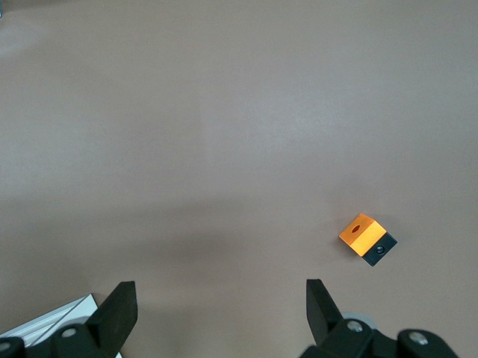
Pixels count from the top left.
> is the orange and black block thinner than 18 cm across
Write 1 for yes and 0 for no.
1
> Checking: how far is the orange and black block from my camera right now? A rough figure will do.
~56 cm
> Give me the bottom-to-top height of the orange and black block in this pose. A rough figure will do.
~8 cm
